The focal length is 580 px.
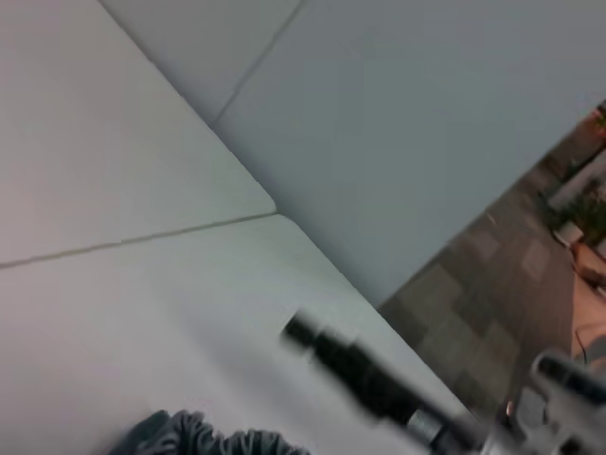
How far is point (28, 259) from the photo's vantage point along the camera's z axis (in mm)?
462

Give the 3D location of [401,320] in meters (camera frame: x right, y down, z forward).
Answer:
(0.422, 0.364, 2.321)

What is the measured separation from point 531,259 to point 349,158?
13.488 feet

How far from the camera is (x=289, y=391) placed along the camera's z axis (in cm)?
55.0

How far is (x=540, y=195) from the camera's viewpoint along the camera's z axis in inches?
265.79

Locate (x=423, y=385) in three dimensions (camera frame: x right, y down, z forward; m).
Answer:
(0.159, 0.194, 0.725)

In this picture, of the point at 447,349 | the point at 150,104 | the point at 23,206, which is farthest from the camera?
the point at 447,349

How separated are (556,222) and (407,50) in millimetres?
6067

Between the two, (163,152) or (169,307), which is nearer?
(169,307)

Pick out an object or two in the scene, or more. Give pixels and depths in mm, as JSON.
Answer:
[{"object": "waistband", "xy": [204, 437], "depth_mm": 419}]

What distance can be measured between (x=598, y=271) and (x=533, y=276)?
5.232 feet

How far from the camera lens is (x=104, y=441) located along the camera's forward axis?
38.9cm

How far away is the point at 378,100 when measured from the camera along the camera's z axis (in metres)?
0.771

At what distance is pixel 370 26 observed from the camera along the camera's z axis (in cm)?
75.9

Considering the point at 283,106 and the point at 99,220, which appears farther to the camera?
the point at 283,106

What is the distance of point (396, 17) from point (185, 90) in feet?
1.134

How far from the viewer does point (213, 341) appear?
0.532m

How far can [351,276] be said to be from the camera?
0.830 metres
